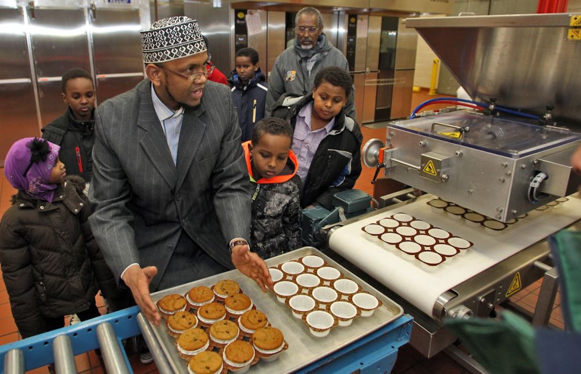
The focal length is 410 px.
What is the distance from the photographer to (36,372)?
6.64ft

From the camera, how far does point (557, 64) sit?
1.58m

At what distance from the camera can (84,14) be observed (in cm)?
497

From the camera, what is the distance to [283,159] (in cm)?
189

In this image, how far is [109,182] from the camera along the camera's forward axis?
1404 millimetres

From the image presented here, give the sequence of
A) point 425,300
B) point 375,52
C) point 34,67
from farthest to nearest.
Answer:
point 375,52 > point 34,67 > point 425,300

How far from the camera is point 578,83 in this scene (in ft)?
5.15

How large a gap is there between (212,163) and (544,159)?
1.15 meters

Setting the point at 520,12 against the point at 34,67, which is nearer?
the point at 34,67

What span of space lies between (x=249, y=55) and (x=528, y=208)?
8.97 ft

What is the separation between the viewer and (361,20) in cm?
686

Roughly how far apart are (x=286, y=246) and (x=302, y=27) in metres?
1.93

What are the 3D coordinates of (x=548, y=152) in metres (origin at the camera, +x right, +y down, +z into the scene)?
(0.87, -0.12, 1.39)

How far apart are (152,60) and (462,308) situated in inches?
48.2

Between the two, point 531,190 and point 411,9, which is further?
point 411,9

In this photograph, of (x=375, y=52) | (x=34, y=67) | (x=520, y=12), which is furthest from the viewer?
(x=520, y=12)

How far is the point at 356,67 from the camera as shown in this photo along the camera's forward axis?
23.3 ft

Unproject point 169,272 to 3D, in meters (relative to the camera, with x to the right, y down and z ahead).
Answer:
(-0.46, 0.32, 1.57)

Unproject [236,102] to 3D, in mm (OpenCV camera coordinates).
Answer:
(-473, -732, 3588)

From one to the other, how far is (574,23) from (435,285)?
0.88 meters

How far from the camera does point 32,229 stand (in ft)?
5.76

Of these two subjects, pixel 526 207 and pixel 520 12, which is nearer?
pixel 526 207

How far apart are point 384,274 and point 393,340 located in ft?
0.75
